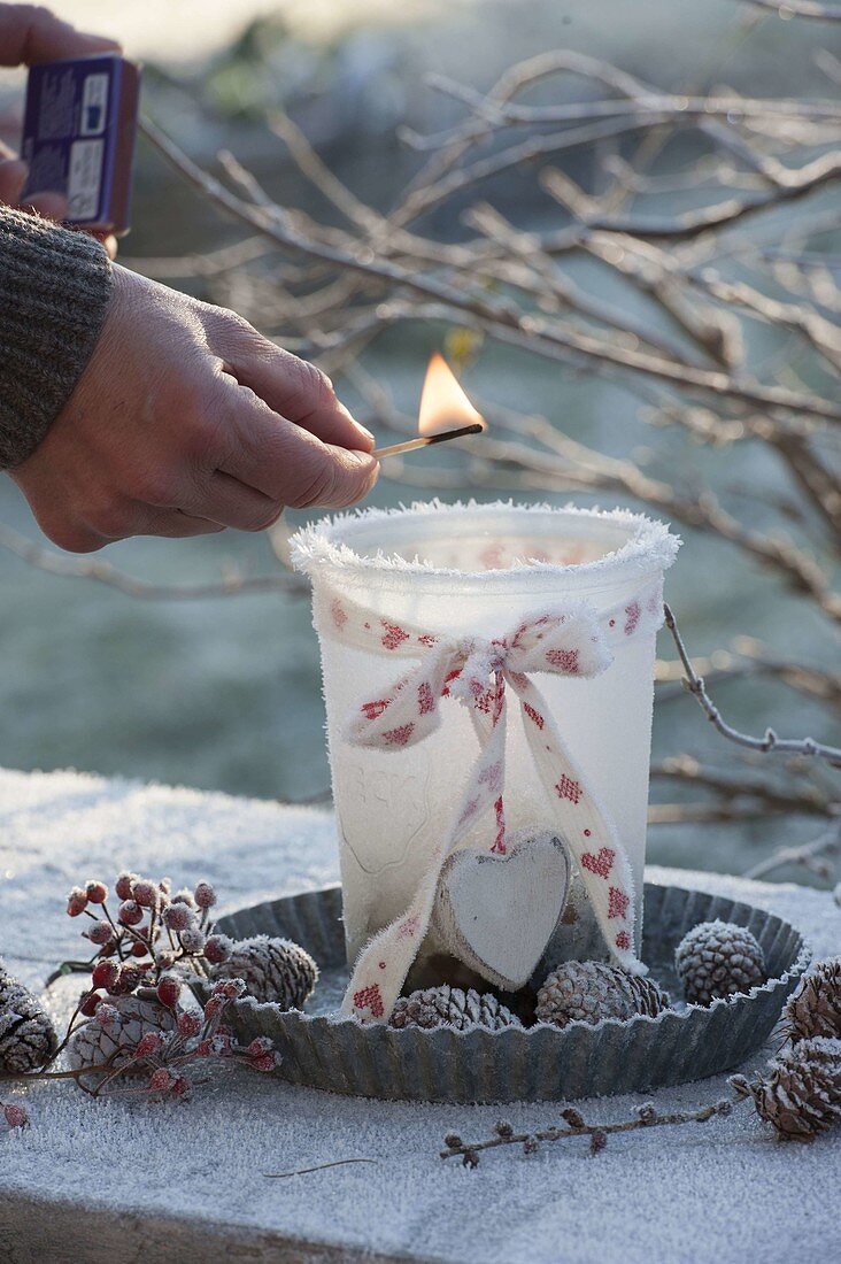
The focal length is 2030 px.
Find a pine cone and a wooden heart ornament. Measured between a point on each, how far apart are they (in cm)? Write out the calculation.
Pine cone: at (452, 1010), depth ≈ 64.6 cm
Wooden heart ornament: at (502, 907), depth ≈ 65.6 cm
Gap in the image plane ≈ 3.6 cm
Depth gap = 65.6 - 64.6 = 1.0 cm
Total distance = sqrt(gap in the image plane^2 + depth gap^2) = sqrt(3.6^2 + 1.0^2) = 3.7 cm
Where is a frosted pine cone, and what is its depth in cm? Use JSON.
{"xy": [596, 994], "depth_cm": 65.3}
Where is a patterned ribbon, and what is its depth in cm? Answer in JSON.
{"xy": [484, 788], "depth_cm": 65.0}
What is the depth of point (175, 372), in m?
0.645
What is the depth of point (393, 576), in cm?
65.5
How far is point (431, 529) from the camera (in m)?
0.756
